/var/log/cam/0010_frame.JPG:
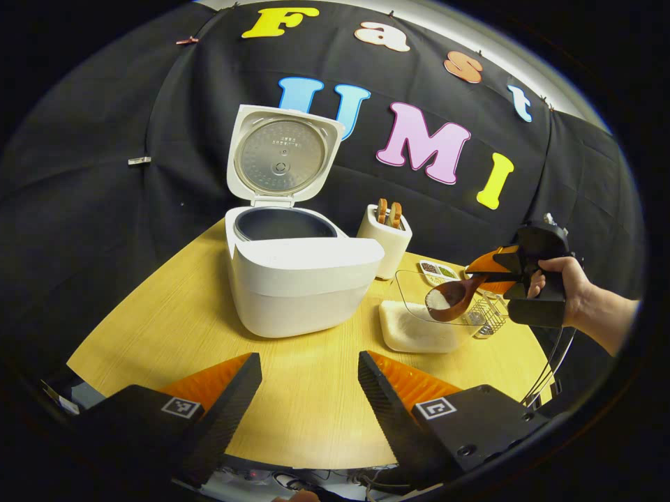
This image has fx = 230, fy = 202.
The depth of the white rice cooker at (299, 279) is 27 centimeters.
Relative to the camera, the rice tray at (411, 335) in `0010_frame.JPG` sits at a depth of 39 centimeters.
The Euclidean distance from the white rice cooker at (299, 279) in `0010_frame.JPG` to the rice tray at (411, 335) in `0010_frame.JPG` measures 27 centimeters.
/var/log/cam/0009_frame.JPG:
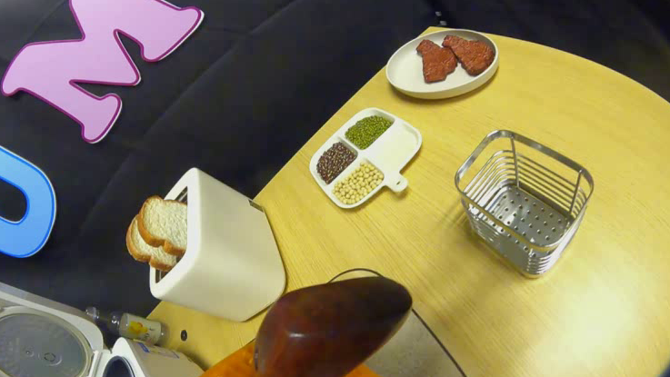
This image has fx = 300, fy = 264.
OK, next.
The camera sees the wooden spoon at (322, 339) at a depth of 6 centimeters.
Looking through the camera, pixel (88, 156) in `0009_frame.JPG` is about 42 centimeters away.
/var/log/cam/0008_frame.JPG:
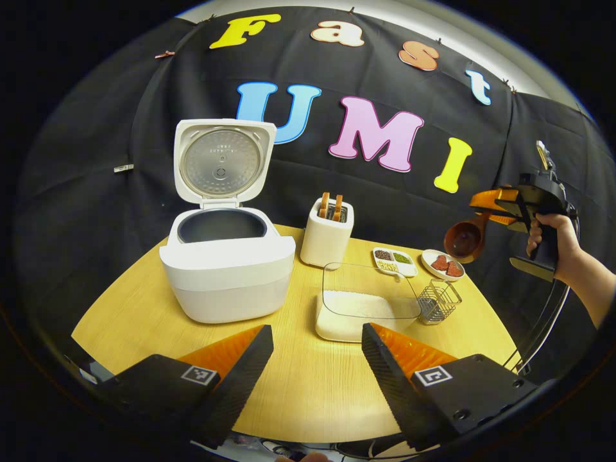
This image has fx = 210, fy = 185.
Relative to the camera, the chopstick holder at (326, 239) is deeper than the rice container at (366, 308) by 10 centimeters.
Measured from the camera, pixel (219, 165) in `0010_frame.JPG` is 67 centimeters away.
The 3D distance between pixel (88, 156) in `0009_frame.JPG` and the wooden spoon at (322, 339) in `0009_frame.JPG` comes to 61 centimeters.
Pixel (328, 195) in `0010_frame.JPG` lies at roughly 78 centimeters from the camera.
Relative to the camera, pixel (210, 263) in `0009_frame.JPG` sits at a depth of 29 centimeters.
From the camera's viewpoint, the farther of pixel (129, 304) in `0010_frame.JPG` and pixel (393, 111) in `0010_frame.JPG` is pixel (393, 111) in `0010_frame.JPG`.
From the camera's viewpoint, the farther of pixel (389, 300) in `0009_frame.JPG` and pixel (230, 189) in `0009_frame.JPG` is pixel (230, 189) in `0009_frame.JPG`.
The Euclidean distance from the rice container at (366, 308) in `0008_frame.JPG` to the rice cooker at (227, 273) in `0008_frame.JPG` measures 33 centimeters.
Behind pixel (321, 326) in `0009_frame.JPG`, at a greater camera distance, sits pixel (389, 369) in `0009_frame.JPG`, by 17 centimeters.
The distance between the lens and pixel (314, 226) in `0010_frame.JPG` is 49 centimeters.
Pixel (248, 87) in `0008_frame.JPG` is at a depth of 58 centimeters.
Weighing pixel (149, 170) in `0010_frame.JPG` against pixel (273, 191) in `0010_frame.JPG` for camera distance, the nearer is pixel (273, 191) in `0010_frame.JPG`.
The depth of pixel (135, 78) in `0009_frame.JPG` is 42 centimeters.
